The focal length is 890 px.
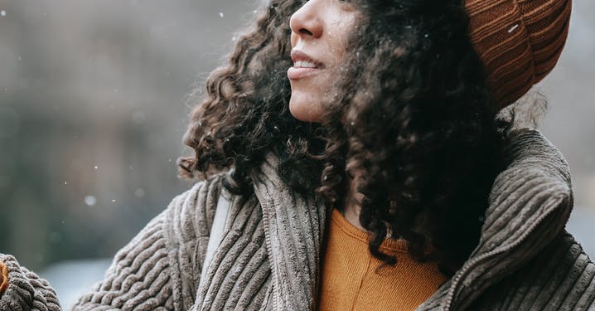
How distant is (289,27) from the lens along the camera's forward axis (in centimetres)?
179

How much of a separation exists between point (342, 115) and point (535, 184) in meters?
0.34

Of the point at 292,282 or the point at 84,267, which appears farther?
the point at 84,267

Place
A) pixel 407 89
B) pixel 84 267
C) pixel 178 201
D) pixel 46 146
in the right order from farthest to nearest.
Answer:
1. pixel 46 146
2. pixel 84 267
3. pixel 178 201
4. pixel 407 89

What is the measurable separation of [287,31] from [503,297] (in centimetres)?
66

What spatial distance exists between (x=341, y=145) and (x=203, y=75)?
19.9 inches

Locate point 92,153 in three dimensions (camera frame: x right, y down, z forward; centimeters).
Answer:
(-390, -3, 1683)

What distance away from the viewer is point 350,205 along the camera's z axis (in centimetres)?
170

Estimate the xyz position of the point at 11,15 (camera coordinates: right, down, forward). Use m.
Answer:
(-4.74, -2.32, 14.57)

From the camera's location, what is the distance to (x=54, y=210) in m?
15.6

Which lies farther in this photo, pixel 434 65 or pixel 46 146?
pixel 46 146

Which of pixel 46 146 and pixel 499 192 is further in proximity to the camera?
pixel 46 146

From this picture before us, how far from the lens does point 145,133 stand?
53.6ft

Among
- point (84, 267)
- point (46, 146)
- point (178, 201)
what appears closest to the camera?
point (178, 201)

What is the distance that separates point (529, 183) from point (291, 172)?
433 millimetres

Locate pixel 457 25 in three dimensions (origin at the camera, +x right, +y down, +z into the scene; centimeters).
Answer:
(27, -22, 157)

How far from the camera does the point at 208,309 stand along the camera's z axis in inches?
63.9

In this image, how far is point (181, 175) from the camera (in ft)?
5.80

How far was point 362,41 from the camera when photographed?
157cm

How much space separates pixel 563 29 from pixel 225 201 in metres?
0.71

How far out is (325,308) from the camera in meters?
1.65

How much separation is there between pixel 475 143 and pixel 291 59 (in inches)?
15.8

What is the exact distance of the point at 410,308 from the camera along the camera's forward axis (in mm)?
1628
